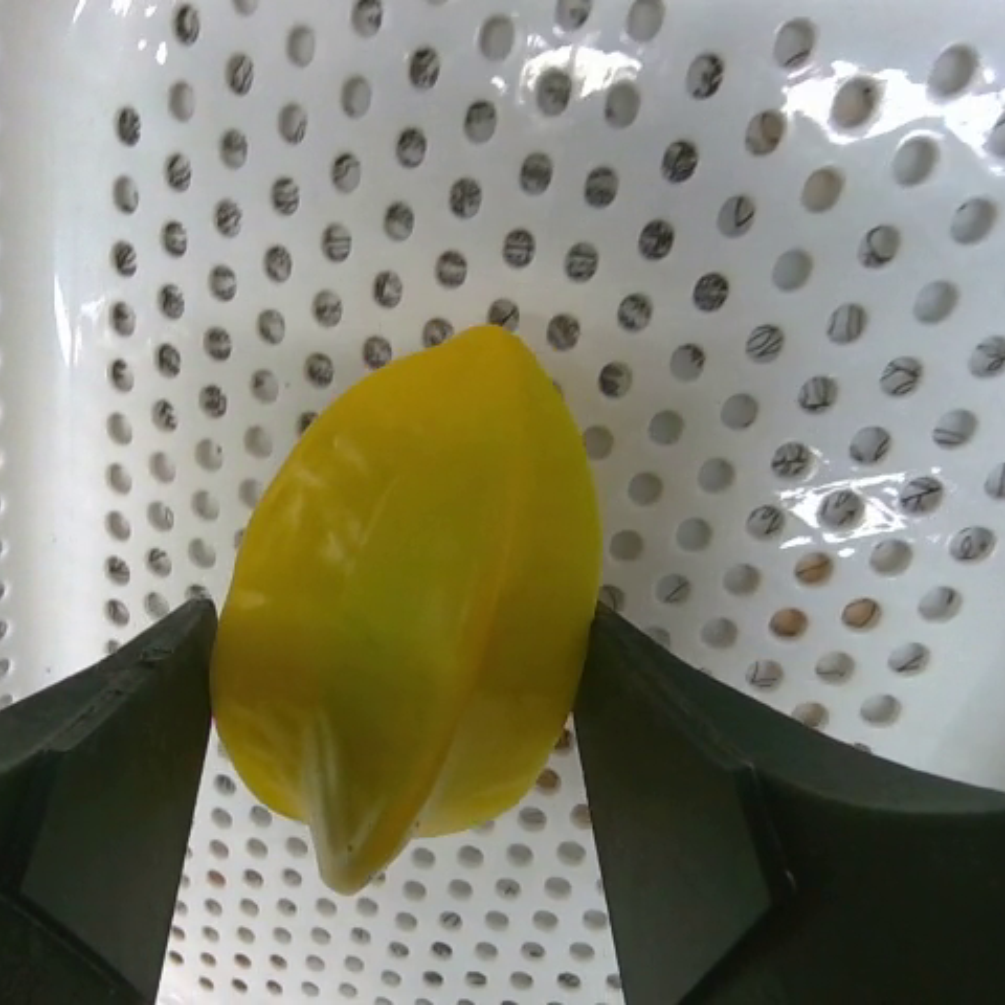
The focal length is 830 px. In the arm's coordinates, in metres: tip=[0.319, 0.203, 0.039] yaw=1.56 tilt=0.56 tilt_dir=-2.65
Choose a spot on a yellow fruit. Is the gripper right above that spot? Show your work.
Yellow fruit: pixel (409, 612)
Spot straight below the gripper: (395, 617)
Error right in the image ~ 0.012 m
Error up in the image ~ 0.020 m
Image right, in the arm's axes = (cos(yaw), sin(yaw)) = (cos(1.56), sin(1.56)) = (0.011, 1.000)
Image up, in the arm's axes = (-sin(yaw), cos(yaw)) = (-1.000, 0.011)
Move = error right * image right + error up * image up = 0.012 * (0.011, 1.000) + 0.020 * (-1.000, 0.011) = (-0.020, 0.012) m
New position = tip + move = (0.319, 0.203) + (-0.020, 0.012) = (0.299, 0.215) m
Length of the move = sqrt((-0.020)**2 + 0.012**2) = 0.023 m
Lined up (within 0.02 m)? 0.023 >= 0.02, so no
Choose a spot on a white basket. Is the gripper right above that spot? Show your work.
White basket: pixel (70, 250)
Spot straight below the gripper: (395, 617)
Error right in the image ~ -0.072 m
Error up in the image ~ 0.060 m
Image right, in the arm's axes = (cos(yaw), sin(yaw)) = (cos(1.56), sin(1.56)) = (0.011, 1.000)
Image up, in the arm's axes = (-sin(yaw), cos(yaw)) = (-1.000, 0.011)
Move = error right * image right + error up * image up = -0.072 * (0.011, 1.000) + 0.060 * (-1.000, 0.011) = (-0.061, -0.071) m
New position = tip + move = (0.319, 0.203) + (-0.061, -0.071) = (0.258, 0.132) m
Length of the move = sqrt((-0.061)**2 + (-0.071)**2) = 0.094 m
Lined up (within 0.02 m)? 0.094 >= 0.02, so no
